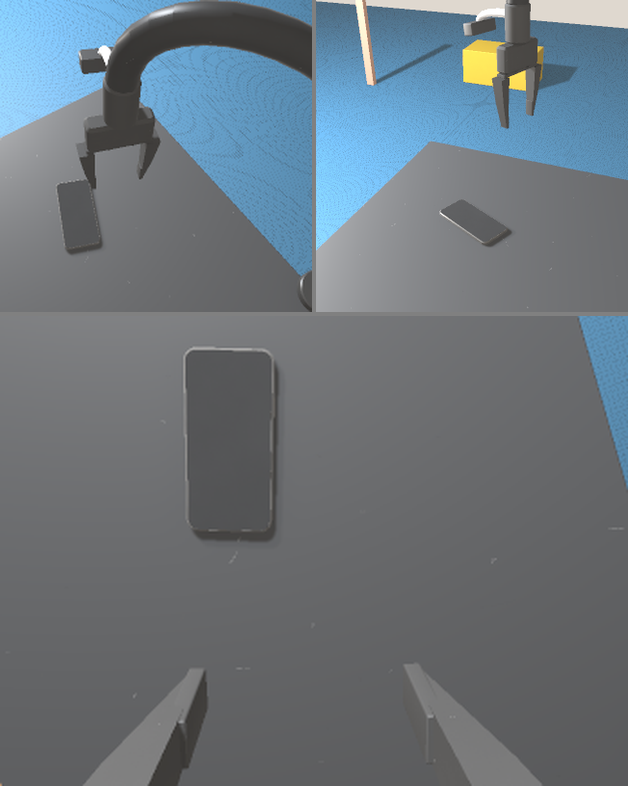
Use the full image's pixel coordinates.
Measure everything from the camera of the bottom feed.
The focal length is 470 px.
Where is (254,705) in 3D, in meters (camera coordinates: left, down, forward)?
(0.061, 0.150, 0.477)

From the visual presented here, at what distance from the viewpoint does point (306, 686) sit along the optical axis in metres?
0.472

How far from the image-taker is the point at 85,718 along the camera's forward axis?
476 millimetres

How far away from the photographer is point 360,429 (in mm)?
400

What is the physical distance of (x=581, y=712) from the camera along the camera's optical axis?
490 millimetres

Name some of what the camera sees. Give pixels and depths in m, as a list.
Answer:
- phone (229,438): 0.390 m

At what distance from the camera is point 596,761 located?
1.664ft

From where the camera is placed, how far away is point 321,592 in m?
0.444

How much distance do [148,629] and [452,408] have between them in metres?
0.343

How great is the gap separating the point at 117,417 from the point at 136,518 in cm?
9.0

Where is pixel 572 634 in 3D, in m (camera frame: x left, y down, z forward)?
(-0.242, 0.075, 0.465)

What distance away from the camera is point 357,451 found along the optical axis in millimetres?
405

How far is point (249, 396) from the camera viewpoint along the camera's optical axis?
0.380m
